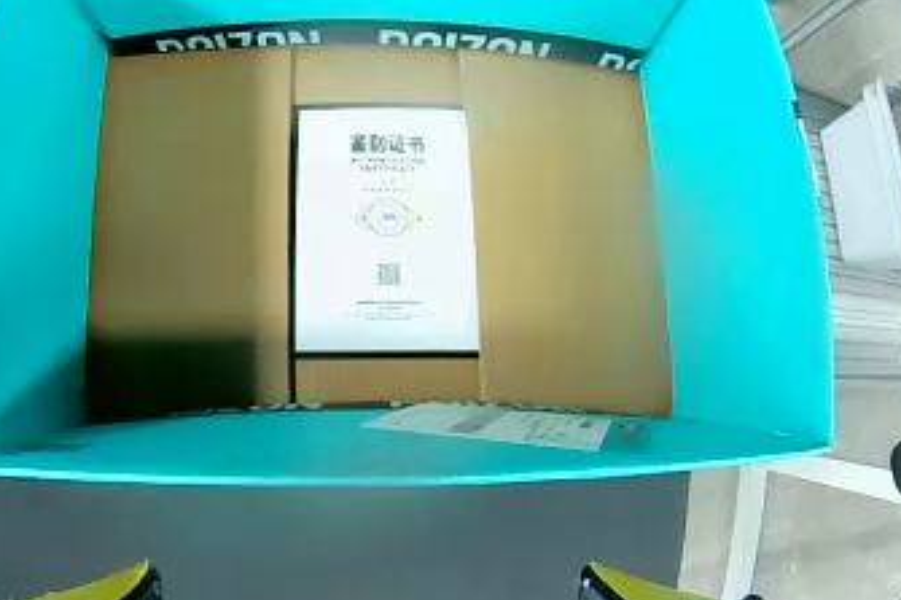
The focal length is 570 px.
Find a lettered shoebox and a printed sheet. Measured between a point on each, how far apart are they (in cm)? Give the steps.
Lettered shoebox: at (25, 197), depth ≈ 25.5 cm
Printed sheet: at (385, 224), depth ≈ 34.7 cm
Offset across the image ≈ 19.7 cm
Depth offset = 34.7 - 25.5 = 9.2 cm
Straight-line distance = √(offset across the image² + depth offset²) = √(19.7² + 9.2²) = 21.7 cm
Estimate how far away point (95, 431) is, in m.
0.29
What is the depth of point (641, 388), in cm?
34.8
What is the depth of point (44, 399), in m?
0.28
